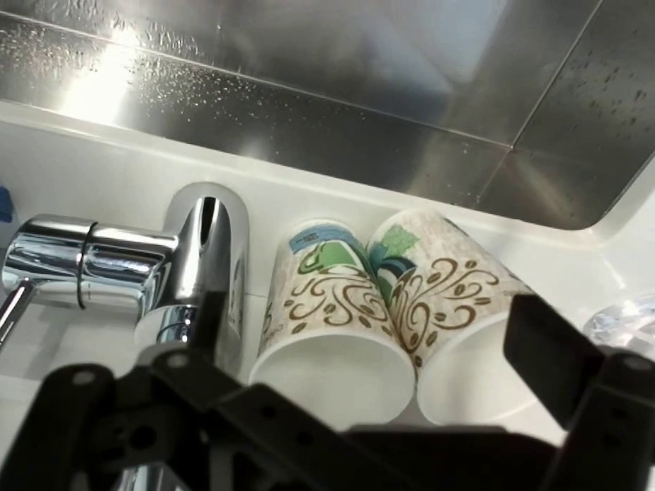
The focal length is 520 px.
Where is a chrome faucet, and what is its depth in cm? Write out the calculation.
Location: (83, 264)
Edges: (4, 286), (244, 278)
Apparent span = √((244 - 4)² + (286 - 278)²) = 240 px
Real span ≈ 12.3 cm
Distance from the camera = focal length × real span / apparent span = 520 × 12.3 / 240 = 26.6 cm
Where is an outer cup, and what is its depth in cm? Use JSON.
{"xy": [335, 362], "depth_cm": 32.1}
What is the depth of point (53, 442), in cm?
8.9
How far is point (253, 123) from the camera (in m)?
0.405
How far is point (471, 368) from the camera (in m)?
0.293
